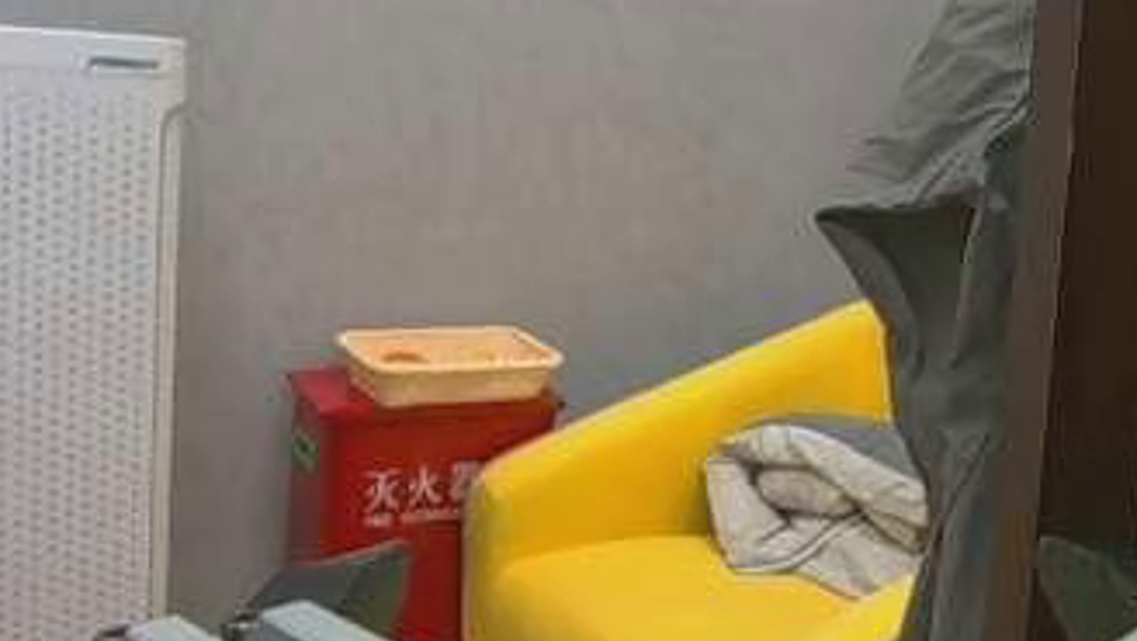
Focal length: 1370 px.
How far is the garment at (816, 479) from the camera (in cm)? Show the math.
Physical span ≈ 22.4 cm
Edges: (816, 417), (816, 580)
Span in the image = 580 − 417 = 163 px
Distance from the camera = focal length × physical span ÷ span in the image = 1370 × 22.4 ÷ 163 = 188.3 cm
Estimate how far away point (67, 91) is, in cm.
148.7
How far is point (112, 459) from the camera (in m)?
1.57
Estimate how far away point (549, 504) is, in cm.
192.8
